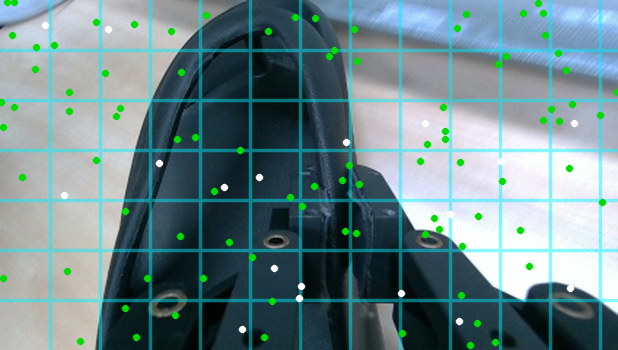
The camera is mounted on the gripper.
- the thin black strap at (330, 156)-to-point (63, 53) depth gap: 22.1 centimetres
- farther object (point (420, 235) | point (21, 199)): point (21, 199)
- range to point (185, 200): 16.5 centimetres
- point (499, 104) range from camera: 17.2 centimetres
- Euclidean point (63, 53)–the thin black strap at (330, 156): 35.4 centimetres
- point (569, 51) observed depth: 16.8 centimetres
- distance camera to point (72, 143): 25.0 centimetres
